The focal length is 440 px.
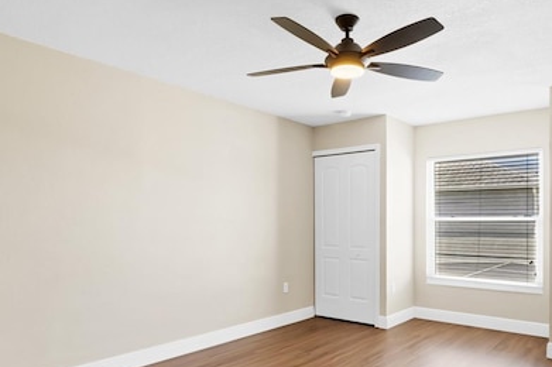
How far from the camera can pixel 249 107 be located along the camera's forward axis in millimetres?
5140

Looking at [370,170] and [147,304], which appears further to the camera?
[370,170]

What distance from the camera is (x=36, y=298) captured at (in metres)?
3.35

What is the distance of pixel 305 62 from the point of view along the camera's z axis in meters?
3.65

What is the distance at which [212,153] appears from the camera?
4733mm

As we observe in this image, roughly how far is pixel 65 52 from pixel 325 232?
3465 millimetres

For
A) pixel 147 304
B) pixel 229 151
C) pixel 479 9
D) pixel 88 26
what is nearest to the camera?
pixel 479 9

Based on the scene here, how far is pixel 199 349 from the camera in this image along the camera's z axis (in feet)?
14.3

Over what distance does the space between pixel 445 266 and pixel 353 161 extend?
5.96 feet

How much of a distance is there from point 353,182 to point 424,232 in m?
1.17

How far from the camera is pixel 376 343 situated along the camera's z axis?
14.5ft

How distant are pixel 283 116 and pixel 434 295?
2987 mm

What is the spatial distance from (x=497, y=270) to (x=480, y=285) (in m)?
0.28

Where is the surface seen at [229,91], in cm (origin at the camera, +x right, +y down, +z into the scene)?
(-44, -90, 451)

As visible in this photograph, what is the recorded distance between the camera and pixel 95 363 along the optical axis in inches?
142

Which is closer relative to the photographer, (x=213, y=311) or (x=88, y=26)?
(x=88, y=26)

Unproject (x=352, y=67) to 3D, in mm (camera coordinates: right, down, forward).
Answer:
(477, -706, 2725)

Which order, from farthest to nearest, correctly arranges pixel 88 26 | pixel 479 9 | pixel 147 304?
1. pixel 147 304
2. pixel 88 26
3. pixel 479 9

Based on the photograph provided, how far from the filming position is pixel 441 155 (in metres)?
5.51

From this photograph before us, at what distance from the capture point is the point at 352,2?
264cm

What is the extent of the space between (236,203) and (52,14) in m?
2.50

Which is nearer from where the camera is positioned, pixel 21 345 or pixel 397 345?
pixel 21 345

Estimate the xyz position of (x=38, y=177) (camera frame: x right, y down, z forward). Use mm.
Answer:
(-1751, -31, 3463)
